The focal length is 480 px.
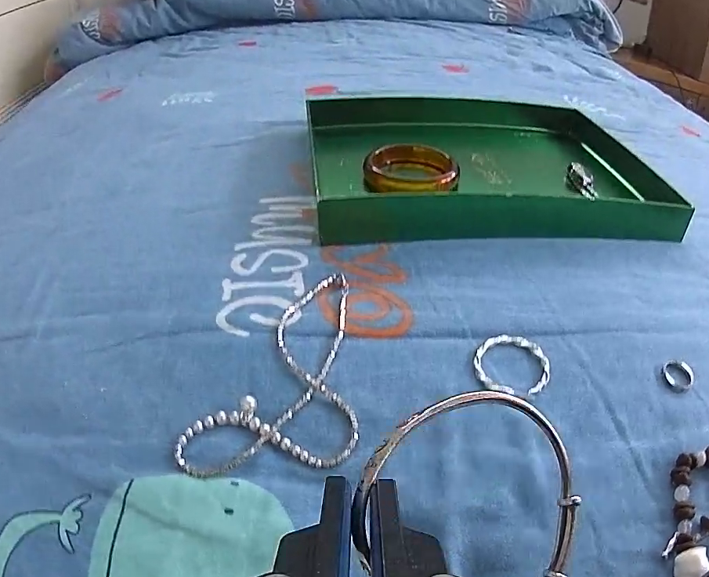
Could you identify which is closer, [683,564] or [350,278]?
[683,564]

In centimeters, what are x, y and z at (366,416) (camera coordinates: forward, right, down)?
(21.8, 0.5, 5.9)

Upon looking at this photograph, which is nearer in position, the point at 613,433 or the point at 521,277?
the point at 613,433

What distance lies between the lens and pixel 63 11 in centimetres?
133.3

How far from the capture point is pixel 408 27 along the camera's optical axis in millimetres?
1010

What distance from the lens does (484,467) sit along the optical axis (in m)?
0.196

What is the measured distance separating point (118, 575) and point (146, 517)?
30 mm

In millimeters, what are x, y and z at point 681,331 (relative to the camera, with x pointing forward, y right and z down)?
(255, 207, 19)

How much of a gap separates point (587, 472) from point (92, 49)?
1378 mm

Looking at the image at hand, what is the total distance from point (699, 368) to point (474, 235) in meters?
0.171

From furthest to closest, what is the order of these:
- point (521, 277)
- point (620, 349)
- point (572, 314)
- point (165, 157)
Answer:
point (165, 157) → point (521, 277) → point (572, 314) → point (620, 349)

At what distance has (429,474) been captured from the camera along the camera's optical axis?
19.6 cm

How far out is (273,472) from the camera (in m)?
0.198

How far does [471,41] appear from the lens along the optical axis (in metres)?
0.915

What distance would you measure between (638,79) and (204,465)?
113.9 centimetres

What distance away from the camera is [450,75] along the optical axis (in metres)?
0.672

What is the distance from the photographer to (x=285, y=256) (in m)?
0.306
